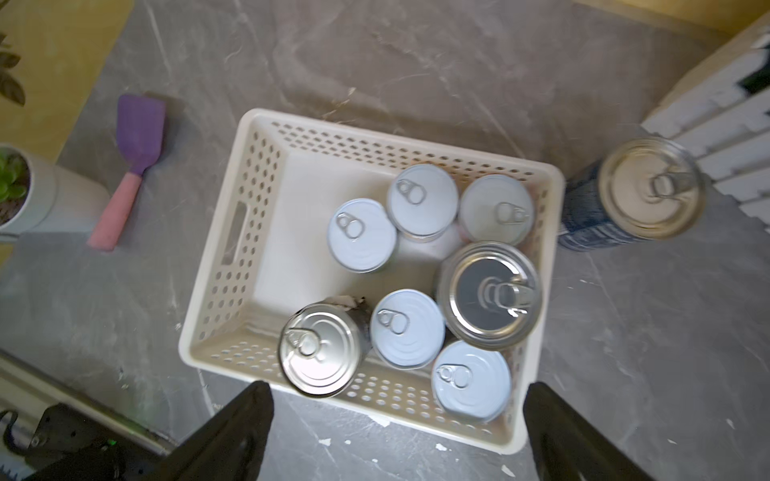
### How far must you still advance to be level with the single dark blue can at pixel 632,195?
6.4 inches forward.

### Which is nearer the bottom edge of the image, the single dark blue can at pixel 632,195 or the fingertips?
The fingertips are nearer the bottom of the image than the single dark blue can at pixel 632,195.

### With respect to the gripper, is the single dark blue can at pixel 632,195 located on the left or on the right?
Right, no doubt.

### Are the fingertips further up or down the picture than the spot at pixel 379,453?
The fingertips are further up in the picture.

